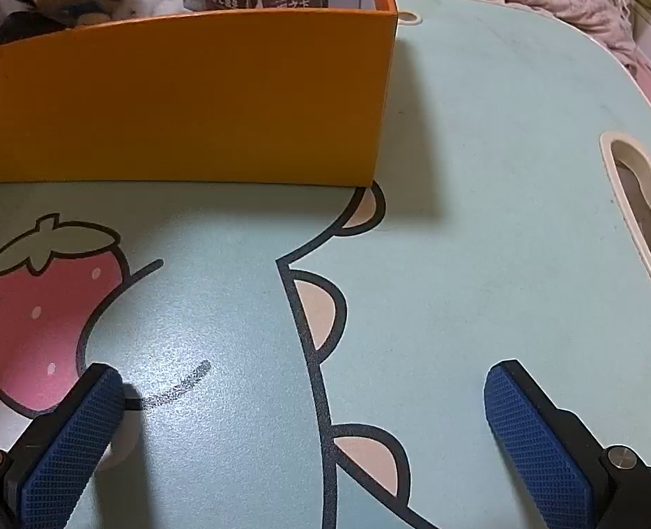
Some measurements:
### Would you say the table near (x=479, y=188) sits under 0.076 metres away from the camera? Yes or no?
no

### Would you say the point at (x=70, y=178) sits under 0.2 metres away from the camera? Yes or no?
yes

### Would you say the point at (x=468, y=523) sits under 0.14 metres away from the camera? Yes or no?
yes

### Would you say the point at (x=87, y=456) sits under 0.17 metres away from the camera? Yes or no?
yes

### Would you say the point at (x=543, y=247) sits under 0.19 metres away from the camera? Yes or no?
yes

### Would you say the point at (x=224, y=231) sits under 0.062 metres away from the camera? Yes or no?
no

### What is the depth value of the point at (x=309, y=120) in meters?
0.127

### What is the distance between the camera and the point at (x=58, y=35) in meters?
0.093

